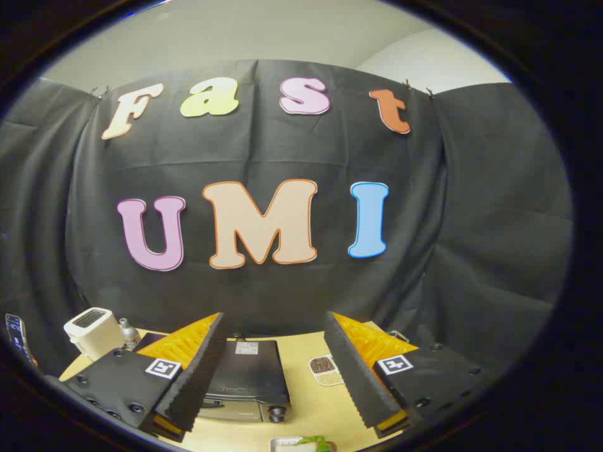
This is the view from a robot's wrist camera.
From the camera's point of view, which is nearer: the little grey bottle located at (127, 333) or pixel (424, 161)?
The little grey bottle located at (127, 333).
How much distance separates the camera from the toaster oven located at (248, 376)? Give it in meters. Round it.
0.28 meters.
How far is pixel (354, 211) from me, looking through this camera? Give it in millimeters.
718 millimeters.
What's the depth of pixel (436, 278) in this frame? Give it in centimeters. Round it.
80 centimeters.
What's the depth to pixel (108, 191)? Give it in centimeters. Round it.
52 centimeters.
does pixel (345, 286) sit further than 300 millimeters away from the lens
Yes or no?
Yes.
